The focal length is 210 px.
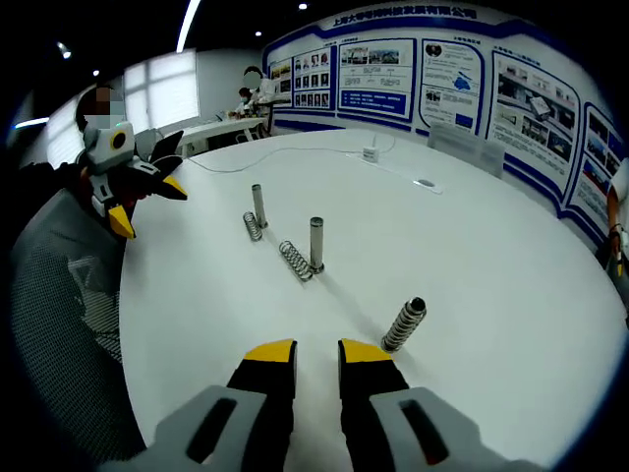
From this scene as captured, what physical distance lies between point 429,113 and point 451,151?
4.241 ft

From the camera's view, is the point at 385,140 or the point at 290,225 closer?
the point at 290,225

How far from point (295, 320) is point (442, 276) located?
16.8 centimetres

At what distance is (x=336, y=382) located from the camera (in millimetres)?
124

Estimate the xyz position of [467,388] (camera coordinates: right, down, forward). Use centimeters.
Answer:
(12.2, 12.1, 10.3)

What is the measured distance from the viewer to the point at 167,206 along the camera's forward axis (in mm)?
326

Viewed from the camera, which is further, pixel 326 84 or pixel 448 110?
pixel 326 84

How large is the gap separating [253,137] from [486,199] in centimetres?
243.3

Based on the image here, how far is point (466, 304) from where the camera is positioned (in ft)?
0.564

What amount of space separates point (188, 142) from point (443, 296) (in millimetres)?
2190

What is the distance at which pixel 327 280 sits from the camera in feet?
0.661

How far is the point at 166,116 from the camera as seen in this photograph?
2.649m

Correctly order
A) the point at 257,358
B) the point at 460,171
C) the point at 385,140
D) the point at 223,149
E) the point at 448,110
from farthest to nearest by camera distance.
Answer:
1. the point at 448,110
2. the point at 385,140
3. the point at 223,149
4. the point at 460,171
5. the point at 257,358

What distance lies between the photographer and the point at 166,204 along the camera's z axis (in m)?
0.335

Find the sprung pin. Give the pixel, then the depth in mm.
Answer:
(403, 325), 121 mm

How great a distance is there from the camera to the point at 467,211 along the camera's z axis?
0.335 meters

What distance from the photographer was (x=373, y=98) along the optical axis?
2.024 meters

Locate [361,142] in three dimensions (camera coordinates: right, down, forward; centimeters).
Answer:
(17.1, -40.4, 75.6)
